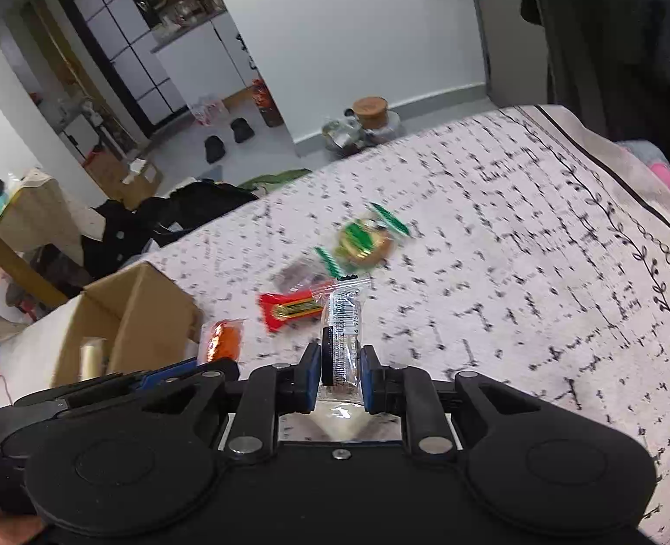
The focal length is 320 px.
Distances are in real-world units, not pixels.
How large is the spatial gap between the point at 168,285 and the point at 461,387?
0.300m

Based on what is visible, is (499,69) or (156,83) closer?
(499,69)

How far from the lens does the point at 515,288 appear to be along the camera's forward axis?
227 millimetres

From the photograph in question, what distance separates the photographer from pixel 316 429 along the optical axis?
0.235 meters

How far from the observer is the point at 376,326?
0.882ft

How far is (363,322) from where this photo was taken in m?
0.275

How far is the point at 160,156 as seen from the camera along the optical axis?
217.9 cm

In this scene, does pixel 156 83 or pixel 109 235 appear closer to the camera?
pixel 109 235

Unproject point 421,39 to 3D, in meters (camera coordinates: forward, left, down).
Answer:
(1.021, -0.342, -0.938)

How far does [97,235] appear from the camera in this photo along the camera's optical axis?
36.15 inches

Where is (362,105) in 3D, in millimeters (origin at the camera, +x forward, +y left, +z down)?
(1153, -107, -657)

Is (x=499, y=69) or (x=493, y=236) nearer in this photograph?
(x=493, y=236)

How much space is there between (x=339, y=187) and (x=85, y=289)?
0.353m

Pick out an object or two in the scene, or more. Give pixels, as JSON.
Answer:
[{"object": "clear-wrapped cookie packet", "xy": [343, 331]}]

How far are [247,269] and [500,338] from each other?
27.9 cm

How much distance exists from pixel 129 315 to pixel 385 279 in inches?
9.33

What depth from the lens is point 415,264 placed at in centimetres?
28.6

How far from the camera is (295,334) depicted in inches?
11.67
